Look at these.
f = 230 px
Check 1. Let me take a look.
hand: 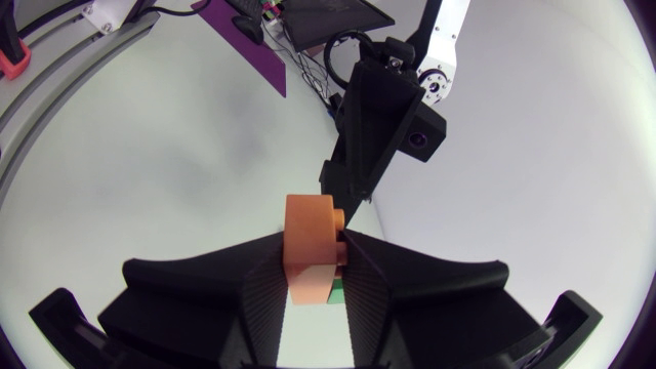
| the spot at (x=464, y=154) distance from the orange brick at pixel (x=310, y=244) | 84.9 cm. |
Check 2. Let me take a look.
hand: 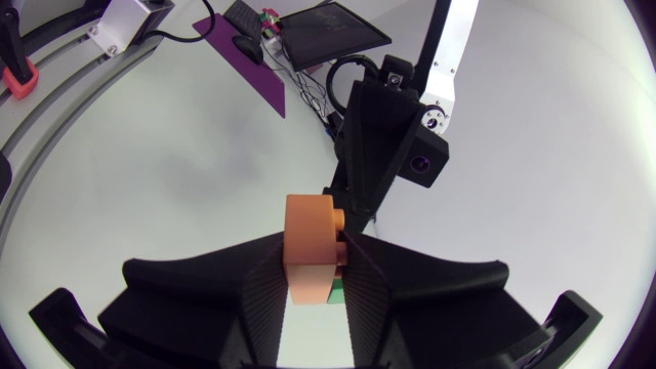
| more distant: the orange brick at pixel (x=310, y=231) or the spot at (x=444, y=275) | The orange brick at pixel (x=310, y=231). |
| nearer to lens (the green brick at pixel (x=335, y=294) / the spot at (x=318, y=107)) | The green brick at pixel (x=335, y=294). |
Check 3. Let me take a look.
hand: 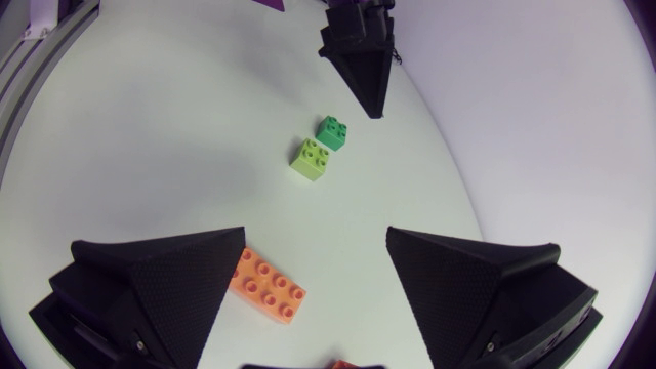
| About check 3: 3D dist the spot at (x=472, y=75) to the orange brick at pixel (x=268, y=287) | 77.6 cm. |
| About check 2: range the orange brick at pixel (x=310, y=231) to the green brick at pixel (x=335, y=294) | 4.8 cm. |
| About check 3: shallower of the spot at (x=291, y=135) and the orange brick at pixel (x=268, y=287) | The orange brick at pixel (x=268, y=287). |
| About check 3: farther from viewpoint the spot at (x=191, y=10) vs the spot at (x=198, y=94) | The spot at (x=191, y=10). |
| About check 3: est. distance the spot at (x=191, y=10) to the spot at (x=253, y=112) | 23.6 cm. |
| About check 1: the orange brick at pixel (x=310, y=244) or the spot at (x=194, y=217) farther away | The spot at (x=194, y=217). |
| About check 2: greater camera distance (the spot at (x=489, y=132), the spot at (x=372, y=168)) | The spot at (x=489, y=132). |
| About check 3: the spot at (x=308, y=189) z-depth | 23.8 cm. |
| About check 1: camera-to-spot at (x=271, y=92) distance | 52.0 cm. |
